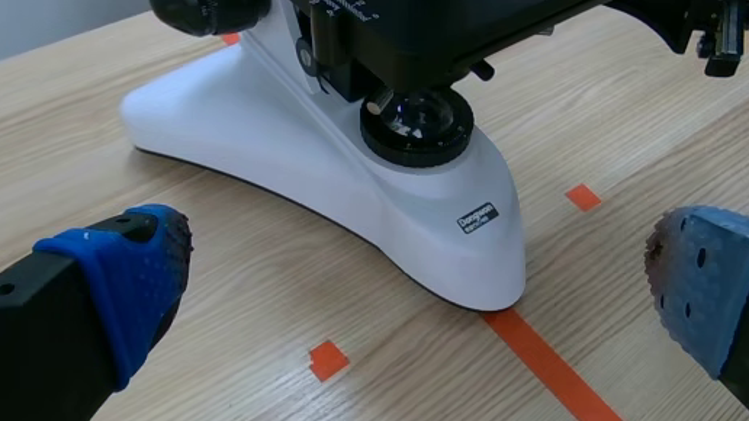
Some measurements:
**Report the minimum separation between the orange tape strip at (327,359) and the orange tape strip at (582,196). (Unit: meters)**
0.198 m.

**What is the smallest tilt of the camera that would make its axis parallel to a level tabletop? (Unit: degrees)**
50 degrees.

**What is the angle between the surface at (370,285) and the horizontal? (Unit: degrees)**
0 degrees.

